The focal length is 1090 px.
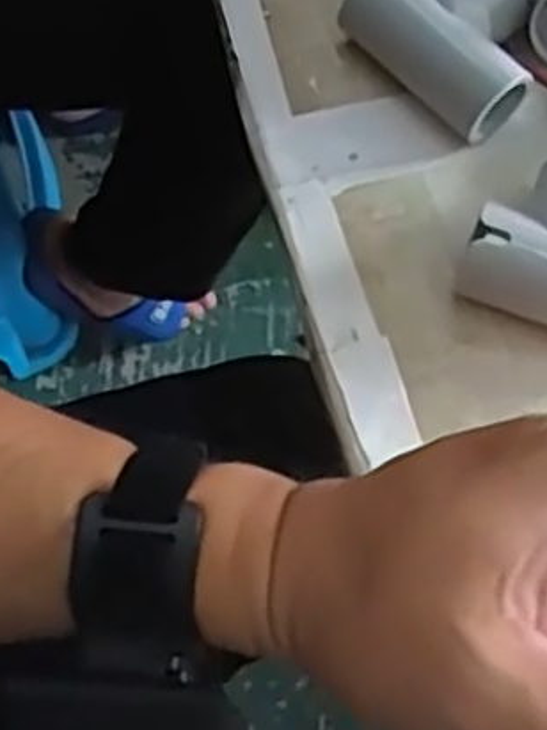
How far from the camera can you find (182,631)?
32.2cm

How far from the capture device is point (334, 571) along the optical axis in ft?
0.977

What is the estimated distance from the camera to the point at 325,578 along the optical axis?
0.982 feet

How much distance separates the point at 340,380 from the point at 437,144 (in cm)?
10.6

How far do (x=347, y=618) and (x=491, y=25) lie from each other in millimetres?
241

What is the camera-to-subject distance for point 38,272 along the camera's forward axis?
103.7cm

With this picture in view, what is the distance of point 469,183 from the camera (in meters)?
0.417

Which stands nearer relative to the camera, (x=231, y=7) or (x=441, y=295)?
(x=441, y=295)

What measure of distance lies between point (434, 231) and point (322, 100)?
71 mm

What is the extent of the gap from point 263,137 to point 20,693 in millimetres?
223

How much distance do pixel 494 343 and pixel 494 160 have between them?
0.077m

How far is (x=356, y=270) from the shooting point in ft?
1.319

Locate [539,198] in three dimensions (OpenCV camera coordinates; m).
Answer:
(0.095, -0.061, 0.395)

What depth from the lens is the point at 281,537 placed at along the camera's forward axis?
31.3 cm

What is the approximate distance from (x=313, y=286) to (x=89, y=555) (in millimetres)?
134

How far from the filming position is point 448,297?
1.314 feet

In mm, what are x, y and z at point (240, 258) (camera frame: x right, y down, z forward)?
(-37, -121, 1216)

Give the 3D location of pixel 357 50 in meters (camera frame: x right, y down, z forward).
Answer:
(0.035, -0.131, 0.446)

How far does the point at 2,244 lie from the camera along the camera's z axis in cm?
98.9
